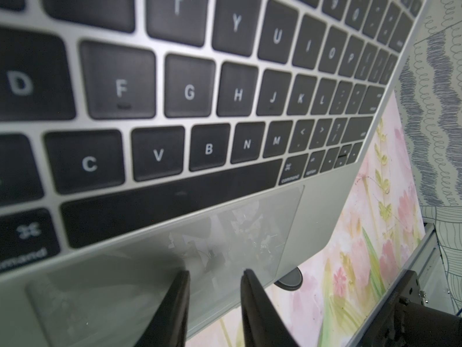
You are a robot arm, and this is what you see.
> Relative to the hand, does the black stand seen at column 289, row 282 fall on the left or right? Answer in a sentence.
The answer is right.
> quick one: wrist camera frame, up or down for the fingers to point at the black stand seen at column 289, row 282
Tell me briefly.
Should be down.
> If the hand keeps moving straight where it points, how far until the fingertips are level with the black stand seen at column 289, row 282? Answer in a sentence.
That'd be 4.7 cm.
